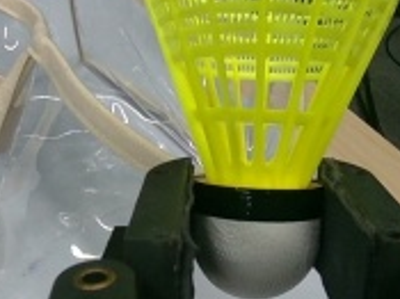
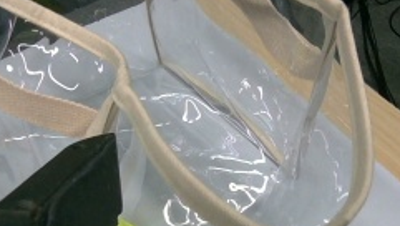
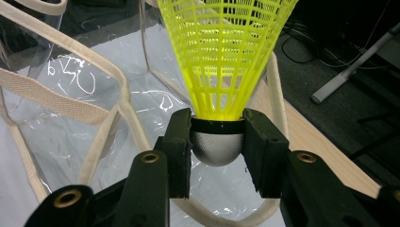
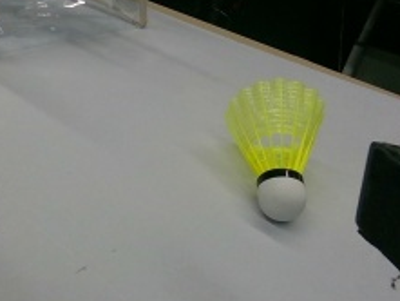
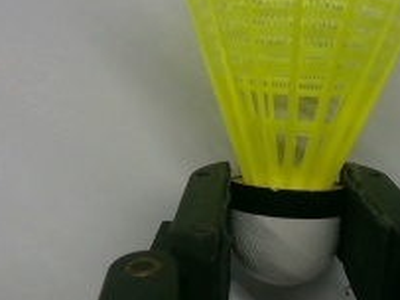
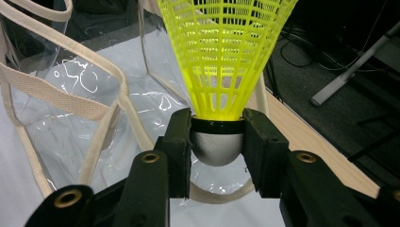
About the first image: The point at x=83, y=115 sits 0.165 m from the camera.
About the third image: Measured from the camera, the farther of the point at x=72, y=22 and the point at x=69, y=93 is the point at x=69, y=93.
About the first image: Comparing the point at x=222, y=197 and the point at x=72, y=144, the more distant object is the point at x=72, y=144.
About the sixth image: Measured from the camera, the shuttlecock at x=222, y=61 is 0.078 m away.
